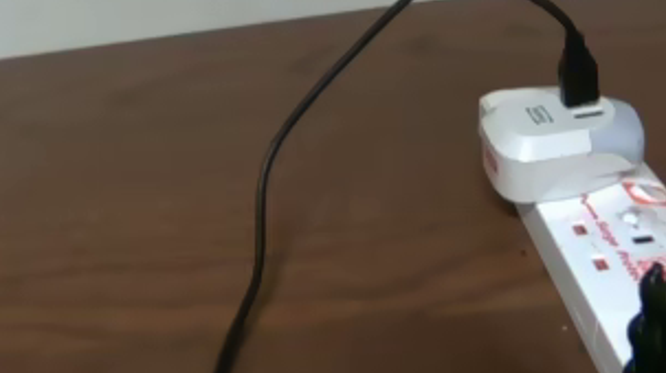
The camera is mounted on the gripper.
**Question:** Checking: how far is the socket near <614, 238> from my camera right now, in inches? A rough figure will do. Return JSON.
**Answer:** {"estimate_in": 13}

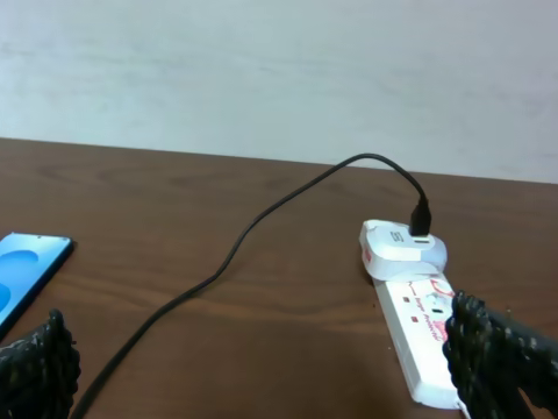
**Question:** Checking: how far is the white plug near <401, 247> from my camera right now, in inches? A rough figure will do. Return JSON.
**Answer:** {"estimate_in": 13}

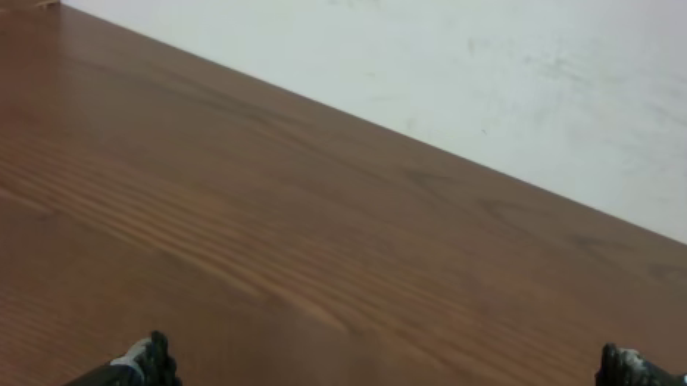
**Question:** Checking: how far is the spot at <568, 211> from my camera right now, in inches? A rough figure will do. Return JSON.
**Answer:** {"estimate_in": 22}

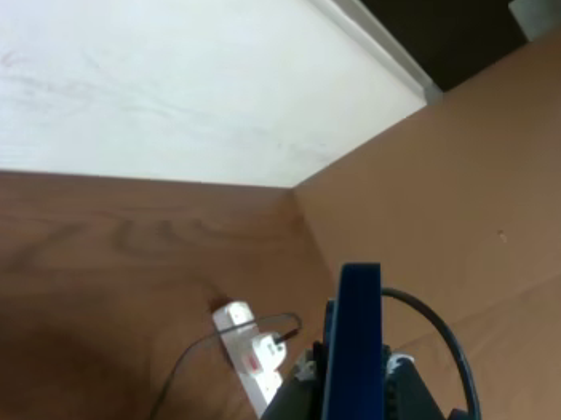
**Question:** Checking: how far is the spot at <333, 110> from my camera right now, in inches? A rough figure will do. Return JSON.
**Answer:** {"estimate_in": 32}

